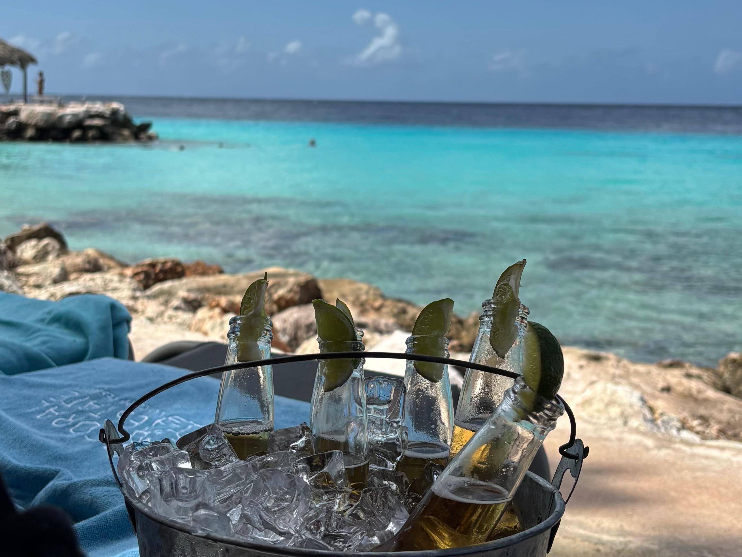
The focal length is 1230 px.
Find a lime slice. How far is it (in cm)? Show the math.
Location: (506, 309)
Edges: (499, 358), (520, 259)
Size in the image = √((520 - 499)² + (358 - 259)²) = 101 px
Actual size ≈ 5.0 cm
Depth = focal length × actual size / size in the image = 1230 × 5.0 / 101 = 60.9 cm
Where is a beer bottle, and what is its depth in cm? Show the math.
Location: (493, 353)
Edges: (454, 455), (523, 259)
Size in the image = √((523 - 454)² + (455 - 259)²) = 208 px
Actual size ≈ 10.6 cm
Depth = focal length × actual size / size in the image = 1230 × 10.6 / 208 = 62.7 cm
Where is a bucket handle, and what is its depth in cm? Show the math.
Location: (564, 466)
Edges: (107, 422), (574, 422)
Size in the image = 574 - 107 = 467 px
Actual size ≈ 21.6 cm
Depth = focal length × actual size / size in the image = 1230 × 21.6 / 467 = 56.9 cm
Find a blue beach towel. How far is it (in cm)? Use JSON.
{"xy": [73, 450], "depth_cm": 114.3}
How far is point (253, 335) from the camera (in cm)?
65.2
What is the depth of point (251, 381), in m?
0.640
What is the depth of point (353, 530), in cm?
54.0
